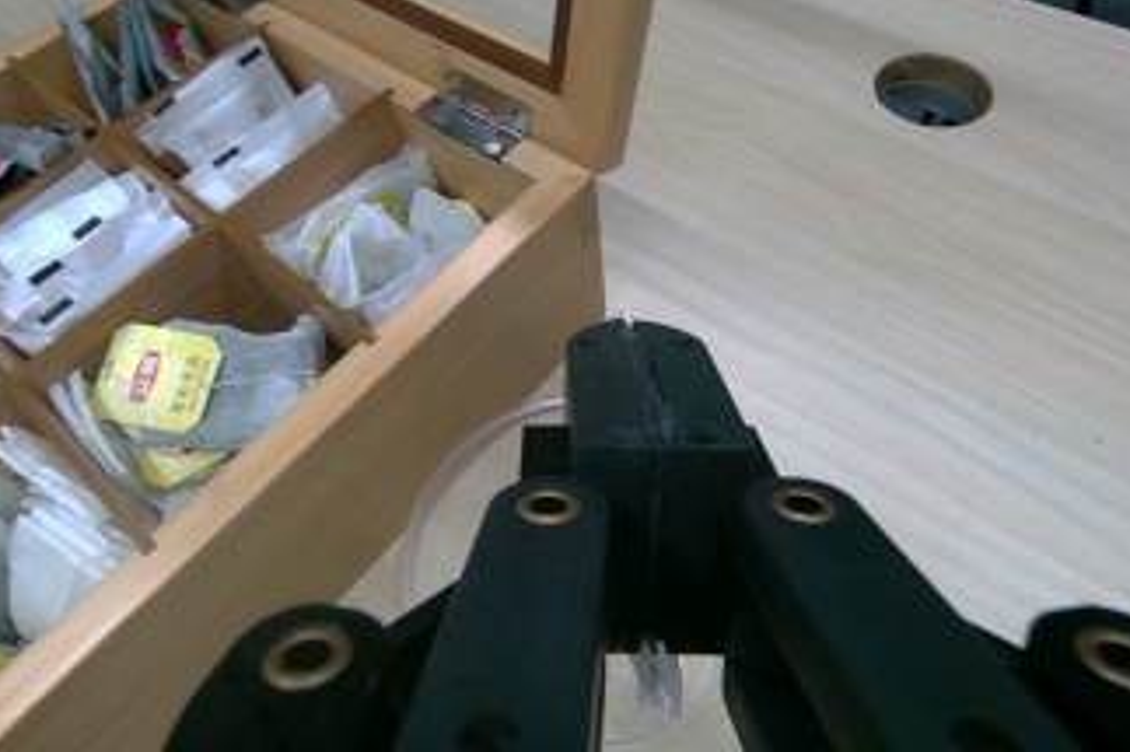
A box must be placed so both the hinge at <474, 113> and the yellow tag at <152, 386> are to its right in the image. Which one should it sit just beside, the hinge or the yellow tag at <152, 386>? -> the yellow tag
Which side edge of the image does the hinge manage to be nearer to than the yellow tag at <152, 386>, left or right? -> right
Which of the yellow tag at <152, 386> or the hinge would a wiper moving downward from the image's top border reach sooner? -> the hinge
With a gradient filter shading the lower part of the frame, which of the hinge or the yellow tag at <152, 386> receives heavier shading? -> the yellow tag
